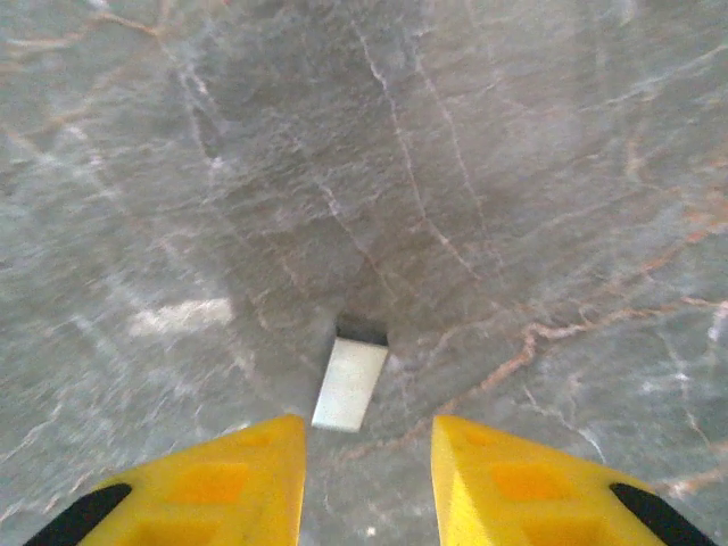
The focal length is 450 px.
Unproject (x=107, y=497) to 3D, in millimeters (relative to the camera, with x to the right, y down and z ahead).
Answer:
(-36, 31, 61)

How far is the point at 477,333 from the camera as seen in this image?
0.105 m

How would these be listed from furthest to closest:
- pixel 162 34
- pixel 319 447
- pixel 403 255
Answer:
pixel 319 447
pixel 403 255
pixel 162 34

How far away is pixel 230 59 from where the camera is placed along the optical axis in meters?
0.076

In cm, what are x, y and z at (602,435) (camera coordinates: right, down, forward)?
(6.5, 4.6, 12.3)

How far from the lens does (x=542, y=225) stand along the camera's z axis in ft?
0.310

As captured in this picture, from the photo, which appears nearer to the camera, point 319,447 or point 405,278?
point 405,278

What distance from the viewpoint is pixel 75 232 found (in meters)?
0.088

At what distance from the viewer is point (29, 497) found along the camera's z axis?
0.119 metres

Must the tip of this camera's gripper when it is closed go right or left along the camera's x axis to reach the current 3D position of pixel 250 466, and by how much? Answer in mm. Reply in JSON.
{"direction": "left", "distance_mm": 19}

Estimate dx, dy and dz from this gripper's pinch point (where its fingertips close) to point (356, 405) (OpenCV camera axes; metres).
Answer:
(-0.003, -0.003, 0.012)

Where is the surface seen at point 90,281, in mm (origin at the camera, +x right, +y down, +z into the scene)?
(-58, 3, 93)

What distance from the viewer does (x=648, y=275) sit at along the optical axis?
0.333 ft

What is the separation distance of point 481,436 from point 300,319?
45 millimetres

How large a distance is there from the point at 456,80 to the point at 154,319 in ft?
0.262

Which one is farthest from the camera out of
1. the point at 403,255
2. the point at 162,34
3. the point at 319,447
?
the point at 319,447

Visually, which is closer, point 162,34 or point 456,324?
point 162,34

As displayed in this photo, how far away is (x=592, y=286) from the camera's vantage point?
0.334 feet

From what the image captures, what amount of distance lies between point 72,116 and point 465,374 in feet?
0.325

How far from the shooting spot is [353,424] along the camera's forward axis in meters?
0.108

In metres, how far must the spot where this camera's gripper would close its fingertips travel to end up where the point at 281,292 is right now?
0.036

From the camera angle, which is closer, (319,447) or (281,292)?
(281,292)

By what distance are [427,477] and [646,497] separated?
75 mm

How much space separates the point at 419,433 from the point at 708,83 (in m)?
0.100

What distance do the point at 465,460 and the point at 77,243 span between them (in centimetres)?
8.4

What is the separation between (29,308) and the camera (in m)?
0.094

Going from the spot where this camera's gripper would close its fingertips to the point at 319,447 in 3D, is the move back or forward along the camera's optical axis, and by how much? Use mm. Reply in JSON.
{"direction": "forward", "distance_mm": 25}
